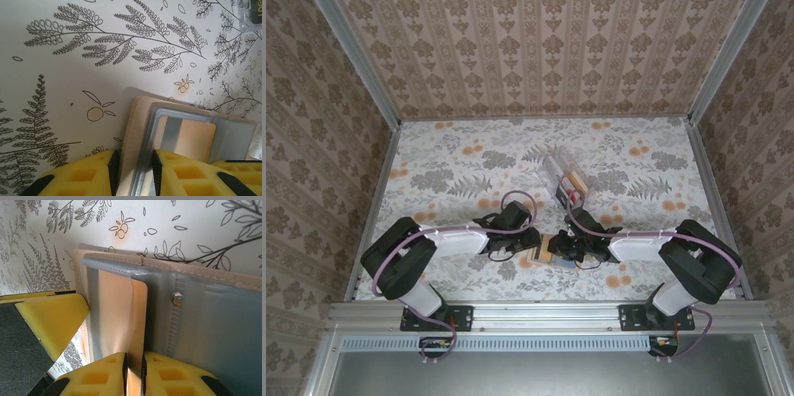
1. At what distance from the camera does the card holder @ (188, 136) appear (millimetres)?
109
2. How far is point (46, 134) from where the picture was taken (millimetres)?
73
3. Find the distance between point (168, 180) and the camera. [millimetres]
59
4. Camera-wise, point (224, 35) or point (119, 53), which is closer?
point (119, 53)
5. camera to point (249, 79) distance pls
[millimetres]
156
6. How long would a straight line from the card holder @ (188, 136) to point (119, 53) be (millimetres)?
72
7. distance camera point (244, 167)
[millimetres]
125
